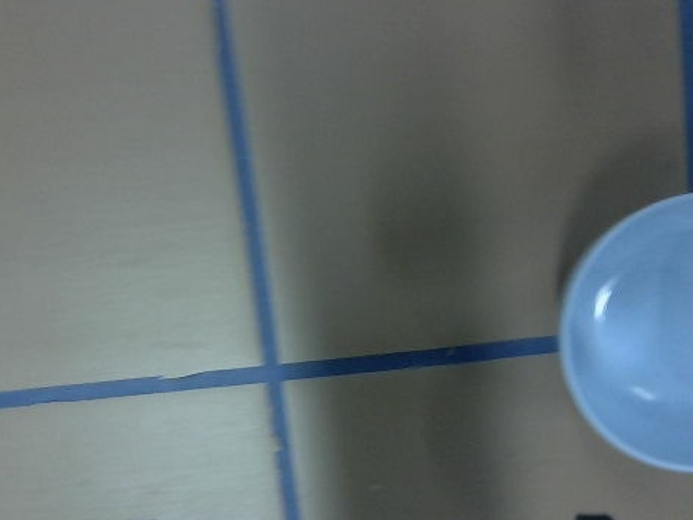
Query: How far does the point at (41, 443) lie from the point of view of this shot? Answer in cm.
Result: Estimated at 38.4 cm.
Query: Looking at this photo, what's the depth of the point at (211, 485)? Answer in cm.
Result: Its depth is about 38.9 cm.
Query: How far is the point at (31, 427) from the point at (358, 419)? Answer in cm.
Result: About 19.1 cm, straight-line.
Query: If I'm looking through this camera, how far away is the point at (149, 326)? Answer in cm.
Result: The point at (149, 326) sits about 37.9 cm away.
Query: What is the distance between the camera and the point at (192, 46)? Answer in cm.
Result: The camera is 36.4 cm from the point at (192, 46).
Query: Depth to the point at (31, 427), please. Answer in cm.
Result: Depth: 38.3 cm.
